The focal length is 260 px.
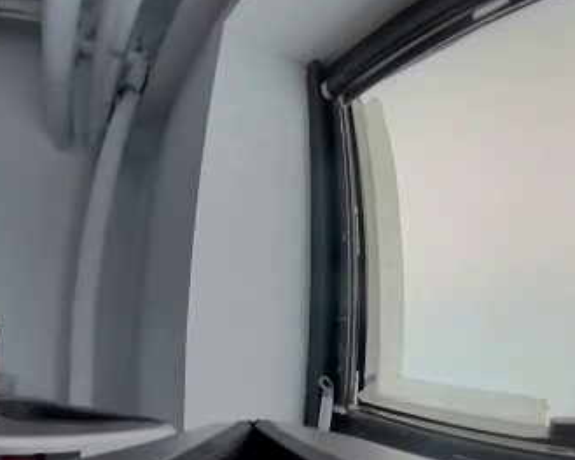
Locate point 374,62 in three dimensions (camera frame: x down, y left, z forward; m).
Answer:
(-0.381, -0.197, 0.566)

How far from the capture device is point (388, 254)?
1.780 ft

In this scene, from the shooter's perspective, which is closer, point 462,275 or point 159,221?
point 462,275

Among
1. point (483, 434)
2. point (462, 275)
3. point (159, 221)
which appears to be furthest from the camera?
point (159, 221)

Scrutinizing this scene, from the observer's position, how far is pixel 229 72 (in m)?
0.547

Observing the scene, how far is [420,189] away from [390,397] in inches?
16.35

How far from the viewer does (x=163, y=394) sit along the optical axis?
411 millimetres

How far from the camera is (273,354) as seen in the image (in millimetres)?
433

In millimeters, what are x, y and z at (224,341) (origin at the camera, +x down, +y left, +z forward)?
(174, 99, 380)

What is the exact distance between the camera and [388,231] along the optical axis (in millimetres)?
556

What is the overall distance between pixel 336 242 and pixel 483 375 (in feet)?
1.173

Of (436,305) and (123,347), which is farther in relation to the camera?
(123,347)

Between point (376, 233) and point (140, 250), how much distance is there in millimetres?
1017

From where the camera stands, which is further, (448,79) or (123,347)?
(123,347)

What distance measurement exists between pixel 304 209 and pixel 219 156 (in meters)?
0.210

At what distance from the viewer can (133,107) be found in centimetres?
100.3

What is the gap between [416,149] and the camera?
1.786 feet

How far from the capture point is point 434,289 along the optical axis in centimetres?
44.7

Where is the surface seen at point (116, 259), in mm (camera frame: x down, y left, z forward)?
(106, 785, 1067)

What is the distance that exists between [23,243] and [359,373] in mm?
1521

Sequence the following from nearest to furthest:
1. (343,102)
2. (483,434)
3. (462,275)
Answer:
(483,434) < (462,275) < (343,102)

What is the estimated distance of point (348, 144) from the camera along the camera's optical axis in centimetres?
60.8

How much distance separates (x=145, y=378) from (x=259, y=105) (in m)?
0.765
